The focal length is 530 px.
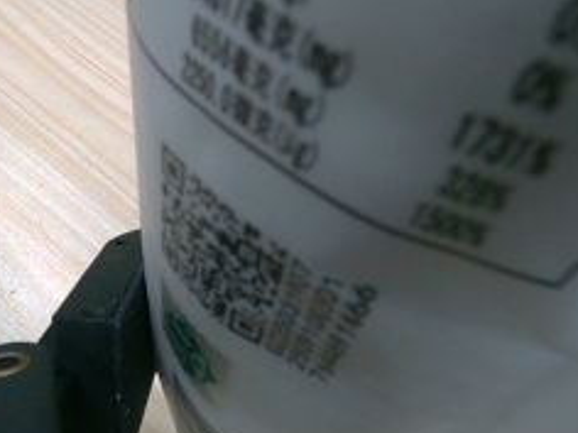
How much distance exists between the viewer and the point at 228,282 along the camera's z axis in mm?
59

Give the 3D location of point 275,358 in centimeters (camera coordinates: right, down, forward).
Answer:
(-0.2, 1.7, 6.2)

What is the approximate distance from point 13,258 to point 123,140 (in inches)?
2.96

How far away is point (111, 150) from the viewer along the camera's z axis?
0.216 meters

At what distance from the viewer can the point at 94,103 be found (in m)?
0.231

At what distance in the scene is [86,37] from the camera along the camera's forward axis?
262 mm

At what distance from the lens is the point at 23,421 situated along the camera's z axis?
0.191 feet

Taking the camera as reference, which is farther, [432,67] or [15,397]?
[15,397]

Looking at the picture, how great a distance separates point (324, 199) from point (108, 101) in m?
0.213

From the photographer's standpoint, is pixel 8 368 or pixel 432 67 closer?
pixel 432 67

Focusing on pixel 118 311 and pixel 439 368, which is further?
pixel 118 311

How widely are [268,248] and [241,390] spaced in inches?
0.96

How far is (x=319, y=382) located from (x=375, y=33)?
0.039 metres

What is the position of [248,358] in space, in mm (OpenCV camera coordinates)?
(-5, 17, 64)

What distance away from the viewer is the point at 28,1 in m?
0.263

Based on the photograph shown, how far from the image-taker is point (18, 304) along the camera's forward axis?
0.514ft

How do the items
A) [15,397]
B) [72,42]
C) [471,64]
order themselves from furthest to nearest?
[72,42] > [15,397] > [471,64]

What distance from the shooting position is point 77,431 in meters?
0.076

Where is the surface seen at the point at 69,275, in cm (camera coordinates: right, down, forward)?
(-7.2, 1.9, 17.0)

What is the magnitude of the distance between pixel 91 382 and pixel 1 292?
0.334 ft

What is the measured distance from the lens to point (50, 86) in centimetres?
22.7

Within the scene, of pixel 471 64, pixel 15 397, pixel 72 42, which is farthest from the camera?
pixel 72 42
